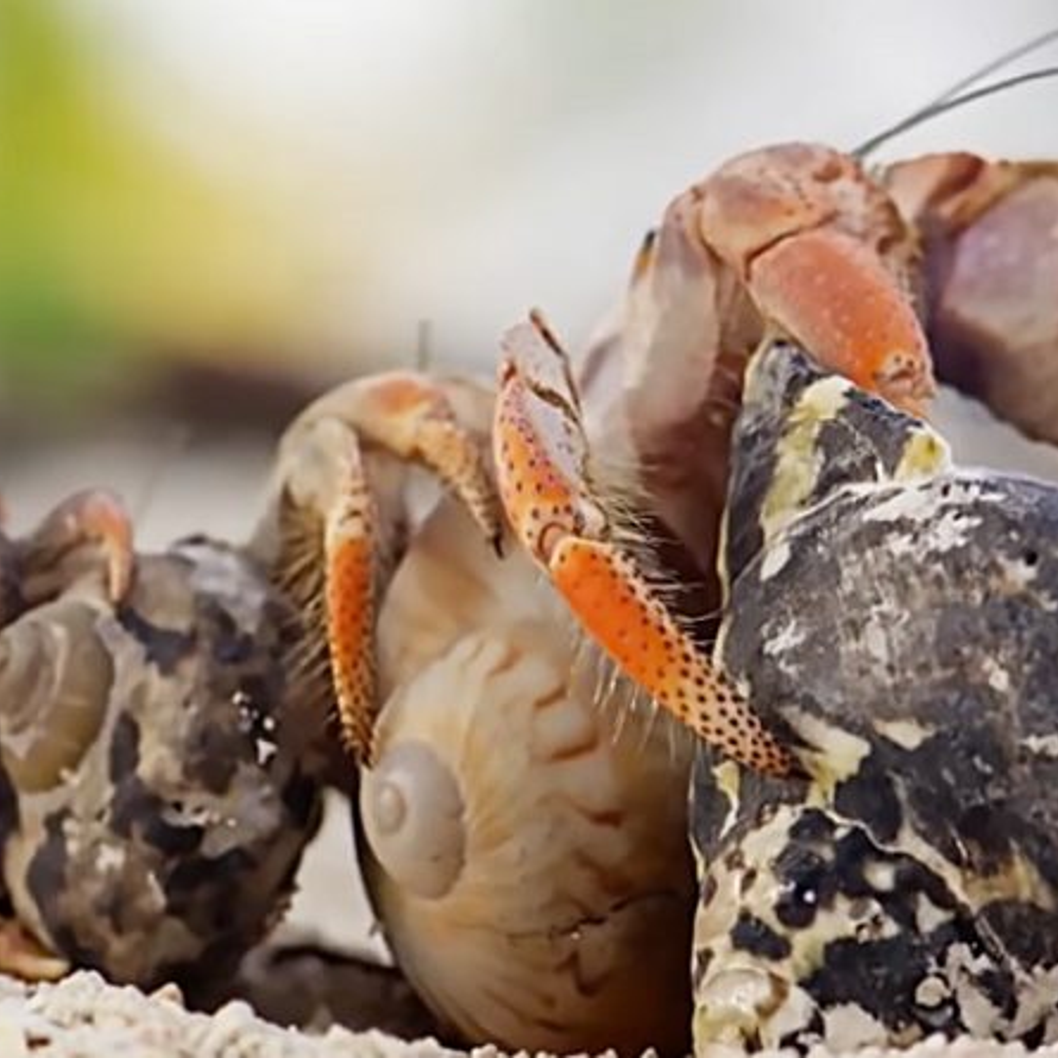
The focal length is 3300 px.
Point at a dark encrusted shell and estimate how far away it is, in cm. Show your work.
Position in the image: (172, 776)
Edges: (139, 985), (210, 543)
Size in the image = √((210 - 139)² + (985 - 543)²) = 448 px
Actual size ≈ 2.3 cm
Depth = focal length · actual size / size in the image = 3300 · 2.3 / 448 = 16.9 cm
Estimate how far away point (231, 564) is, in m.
0.179
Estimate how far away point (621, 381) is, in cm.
17.3
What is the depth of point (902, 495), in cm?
14.6
